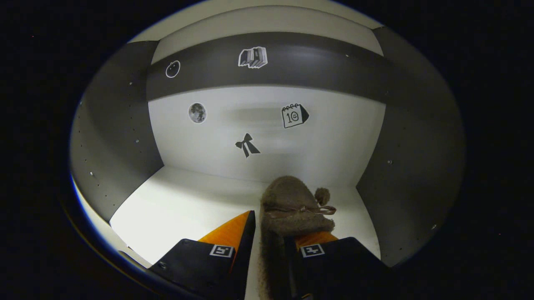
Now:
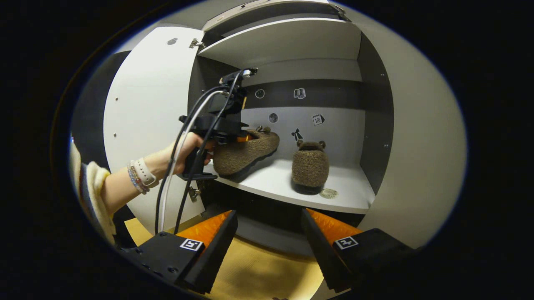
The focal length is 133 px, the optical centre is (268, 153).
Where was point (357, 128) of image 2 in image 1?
[366, 136]
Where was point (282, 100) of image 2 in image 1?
[215, 76]
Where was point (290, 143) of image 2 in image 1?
[235, 160]
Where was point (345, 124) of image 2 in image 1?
[348, 127]
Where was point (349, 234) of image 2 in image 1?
on the gripper
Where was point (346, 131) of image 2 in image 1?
[347, 140]
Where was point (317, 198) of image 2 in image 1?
out of view
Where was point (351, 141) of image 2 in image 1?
[351, 156]
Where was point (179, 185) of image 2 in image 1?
out of view
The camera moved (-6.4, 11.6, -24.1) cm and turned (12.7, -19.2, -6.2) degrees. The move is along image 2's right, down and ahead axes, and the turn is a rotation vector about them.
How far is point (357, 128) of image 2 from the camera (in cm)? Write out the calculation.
In image 1: (366, 136)
Lens distortion: too large to triangulate
Depth ≈ 36.7 cm
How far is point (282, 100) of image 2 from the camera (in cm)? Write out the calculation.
In image 1: (215, 76)
Lens distortion: too large to triangulate
Depth ≈ 46.4 cm
